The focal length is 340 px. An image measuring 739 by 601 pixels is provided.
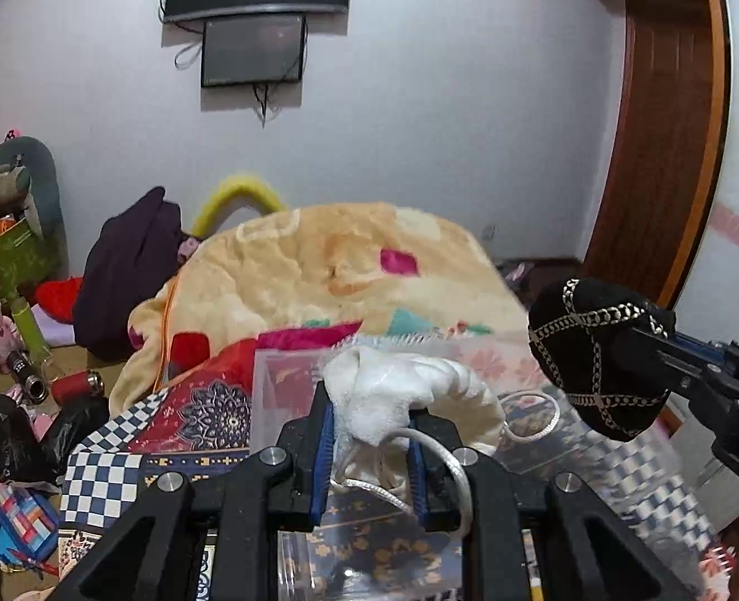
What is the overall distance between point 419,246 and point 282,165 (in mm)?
875

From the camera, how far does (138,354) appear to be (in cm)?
44.7

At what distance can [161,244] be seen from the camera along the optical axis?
26.61 inches

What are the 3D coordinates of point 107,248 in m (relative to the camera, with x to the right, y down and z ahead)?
(-0.619, -0.125, 0.629)

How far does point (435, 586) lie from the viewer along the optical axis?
0.494 feet

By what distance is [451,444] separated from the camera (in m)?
0.088

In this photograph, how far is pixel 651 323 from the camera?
110mm

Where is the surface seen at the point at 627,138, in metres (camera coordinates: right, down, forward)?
(1.595, -1.010, 1.492)

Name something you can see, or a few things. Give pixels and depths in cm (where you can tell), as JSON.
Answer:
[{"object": "patterned bedspread", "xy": [108, 447]}, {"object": "peach blanket", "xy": [337, 269], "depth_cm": 68.1}, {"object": "dark garment", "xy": [131, 274], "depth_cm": 59.5}, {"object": "clear plastic bin", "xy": [287, 386]}, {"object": "cord", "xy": [456, 467]}]

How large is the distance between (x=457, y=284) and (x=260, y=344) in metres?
0.429

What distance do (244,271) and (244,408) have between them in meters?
0.378

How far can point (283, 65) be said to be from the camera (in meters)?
1.053

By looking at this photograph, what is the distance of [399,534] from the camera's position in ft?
0.603

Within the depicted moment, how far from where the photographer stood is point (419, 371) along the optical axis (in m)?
0.112

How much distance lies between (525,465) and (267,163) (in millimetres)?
1411

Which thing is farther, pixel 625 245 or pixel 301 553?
pixel 625 245

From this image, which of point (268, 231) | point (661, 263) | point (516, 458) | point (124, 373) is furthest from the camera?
point (661, 263)

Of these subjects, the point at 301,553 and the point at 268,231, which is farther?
the point at 268,231
